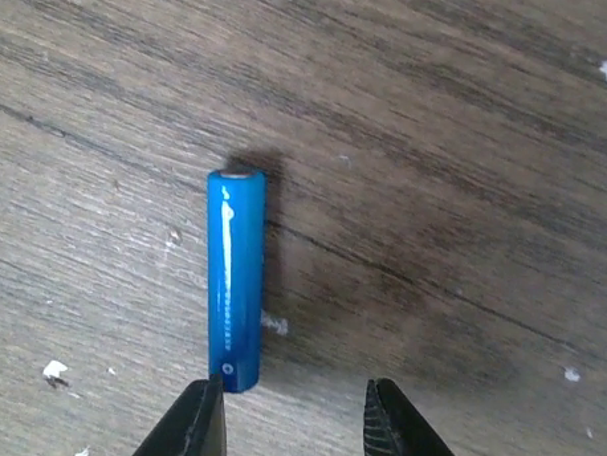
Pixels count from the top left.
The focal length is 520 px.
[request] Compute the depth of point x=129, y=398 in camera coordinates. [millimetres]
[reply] Maybe 117 millimetres.
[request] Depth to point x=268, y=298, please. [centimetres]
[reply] It's about 10.5 centimetres away.
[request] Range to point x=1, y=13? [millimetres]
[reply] Point x=1, y=13 sits about 94 millimetres away.
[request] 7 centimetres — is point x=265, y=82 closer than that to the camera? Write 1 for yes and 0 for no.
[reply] 0
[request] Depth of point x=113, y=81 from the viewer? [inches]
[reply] The camera is 3.8 inches from point x=113, y=81.
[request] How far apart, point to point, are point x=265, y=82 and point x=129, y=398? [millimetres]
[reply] About 76 millimetres, straight-line.
